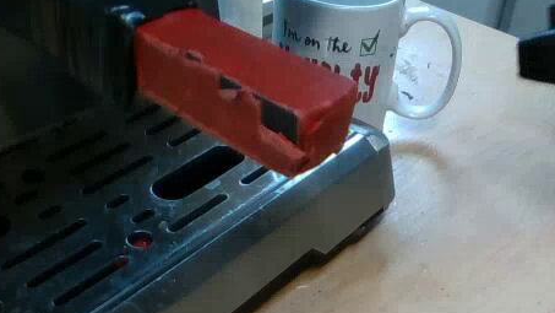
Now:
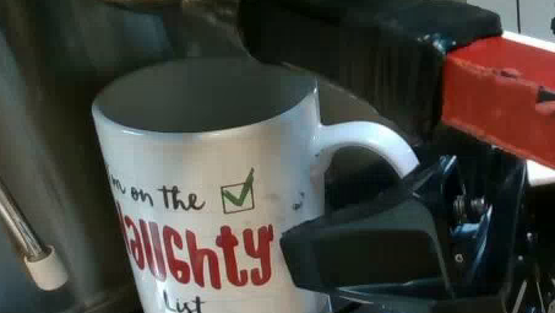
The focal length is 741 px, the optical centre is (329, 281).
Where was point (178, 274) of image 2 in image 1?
out of view
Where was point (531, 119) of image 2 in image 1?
[216, 103]
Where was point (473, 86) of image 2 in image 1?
[163, 64]
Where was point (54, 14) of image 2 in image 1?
out of view
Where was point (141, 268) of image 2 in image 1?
out of view
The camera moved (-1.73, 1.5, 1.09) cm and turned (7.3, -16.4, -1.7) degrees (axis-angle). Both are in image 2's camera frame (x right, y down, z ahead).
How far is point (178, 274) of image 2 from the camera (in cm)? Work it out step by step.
Match in image 1: out of view, so can't triangulate
Depth by eye: about 27.5 cm
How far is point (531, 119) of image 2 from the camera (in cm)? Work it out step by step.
Match in image 1: (216, 103)
Lens distortion: small
Corrected for the turn = (216, 103) rotated by (-7.3, 16.4, 1.7) degrees = (434, 201)
Parallax in x = 434 - 531 = -97 px
Pixels from centre = 434 - 329 = 105 px
Depth = (focal length * move right - pixels from centre * move ahead) / parallax = (741 * (-1.73) - 105 * 1.09) / (-97) = (-1281.93 - 114.45) / (-97) = -1396.38 / (-97) = 14.4 cm
